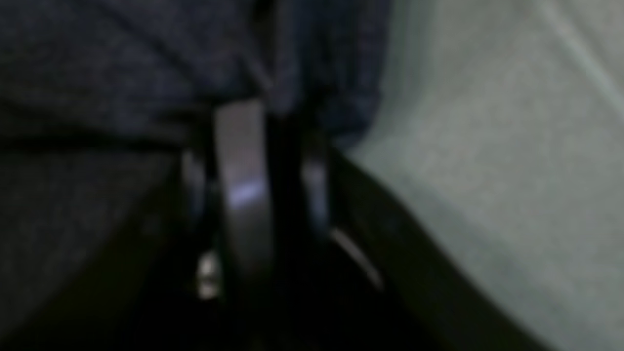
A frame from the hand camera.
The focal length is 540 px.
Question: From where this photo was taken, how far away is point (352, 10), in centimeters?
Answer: 10.7

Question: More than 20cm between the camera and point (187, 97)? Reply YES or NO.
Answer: NO.

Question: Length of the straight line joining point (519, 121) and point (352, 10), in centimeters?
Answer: 3.9

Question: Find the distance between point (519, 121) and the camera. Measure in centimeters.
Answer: 10.7

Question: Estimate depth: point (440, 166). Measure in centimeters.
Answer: 11.0

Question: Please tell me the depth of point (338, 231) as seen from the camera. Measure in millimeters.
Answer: 87

